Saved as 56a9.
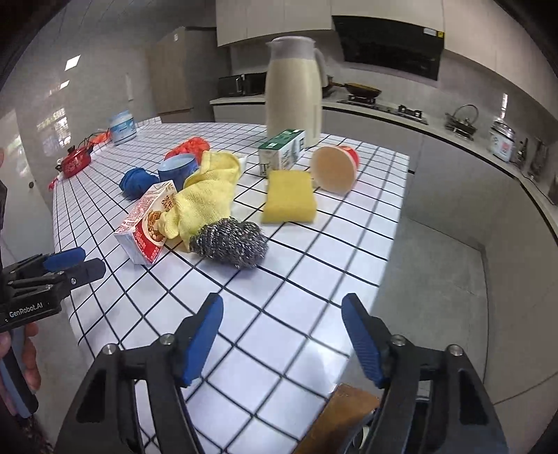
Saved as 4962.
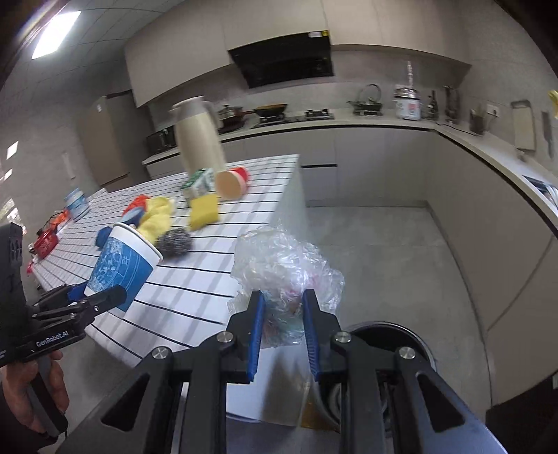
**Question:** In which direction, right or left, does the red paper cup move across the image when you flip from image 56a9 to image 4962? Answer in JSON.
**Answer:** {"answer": "left"}

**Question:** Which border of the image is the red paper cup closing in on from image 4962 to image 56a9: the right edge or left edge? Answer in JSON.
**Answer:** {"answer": "right edge"}

